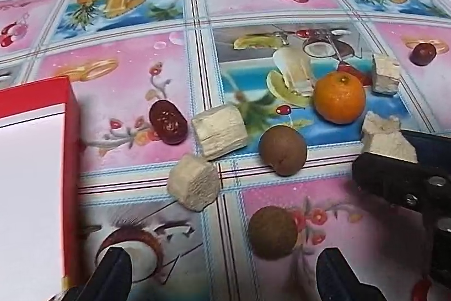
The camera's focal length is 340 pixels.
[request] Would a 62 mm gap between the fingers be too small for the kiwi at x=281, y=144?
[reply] No.
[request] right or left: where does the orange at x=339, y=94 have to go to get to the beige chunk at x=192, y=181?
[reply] left
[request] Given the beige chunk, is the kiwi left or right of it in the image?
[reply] right
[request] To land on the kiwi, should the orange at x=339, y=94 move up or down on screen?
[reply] down
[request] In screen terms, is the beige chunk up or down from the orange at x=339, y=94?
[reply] down
